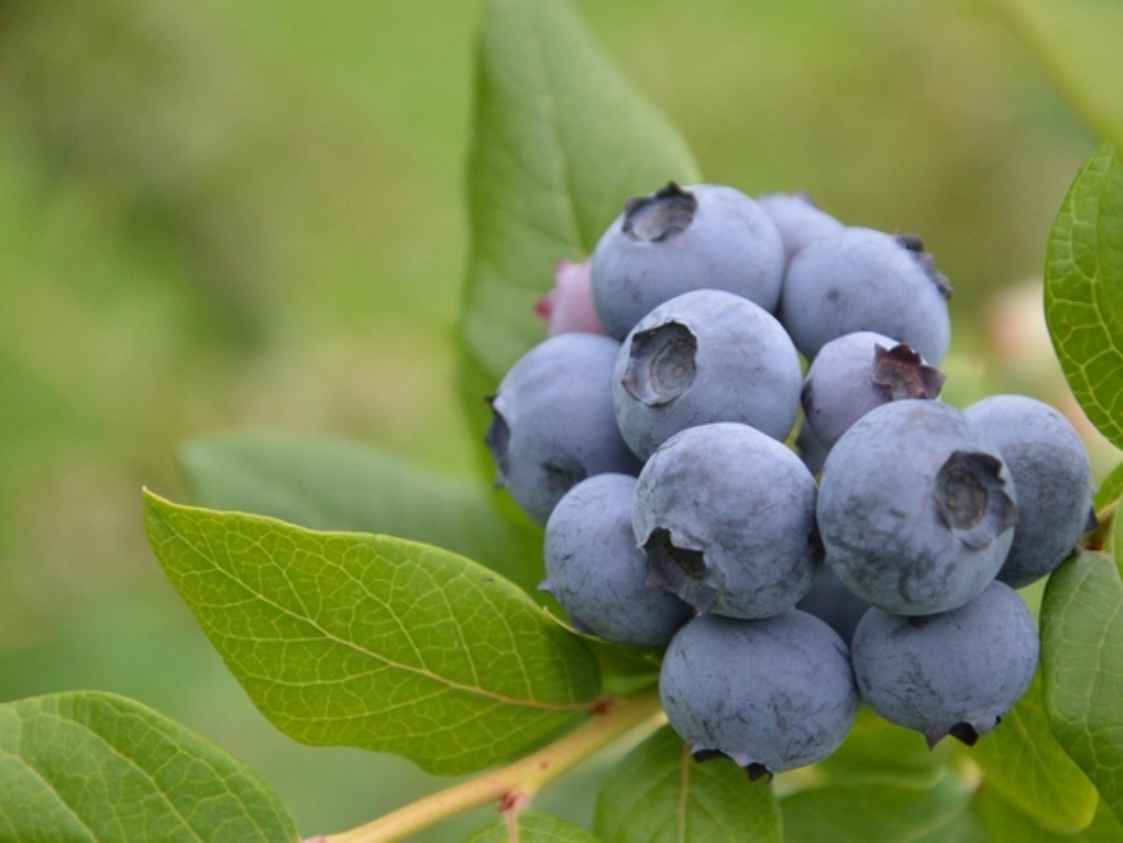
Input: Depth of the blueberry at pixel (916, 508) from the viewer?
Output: 5.4 inches
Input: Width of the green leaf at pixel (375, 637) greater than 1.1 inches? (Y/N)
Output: N
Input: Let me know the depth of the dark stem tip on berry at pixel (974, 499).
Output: 5.5 inches
